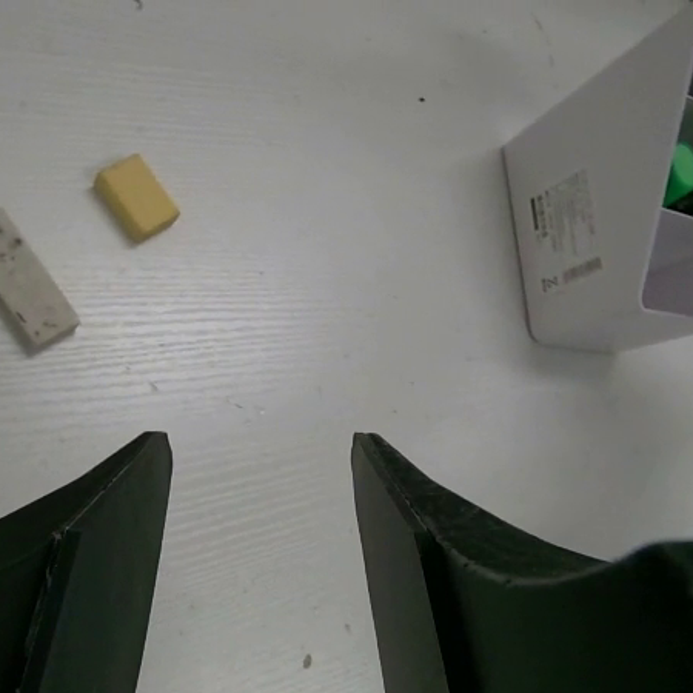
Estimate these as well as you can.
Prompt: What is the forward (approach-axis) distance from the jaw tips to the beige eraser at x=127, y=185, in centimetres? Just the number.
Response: 14.5

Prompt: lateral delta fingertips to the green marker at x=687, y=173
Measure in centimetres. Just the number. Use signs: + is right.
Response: 21.1

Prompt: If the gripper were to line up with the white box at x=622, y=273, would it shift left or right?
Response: right

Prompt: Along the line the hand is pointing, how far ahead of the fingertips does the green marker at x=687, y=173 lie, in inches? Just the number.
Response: 7.4

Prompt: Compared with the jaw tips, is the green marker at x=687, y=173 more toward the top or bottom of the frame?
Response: Top

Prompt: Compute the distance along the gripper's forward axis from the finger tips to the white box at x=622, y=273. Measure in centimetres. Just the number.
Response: 16.1

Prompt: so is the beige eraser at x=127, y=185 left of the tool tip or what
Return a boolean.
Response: True

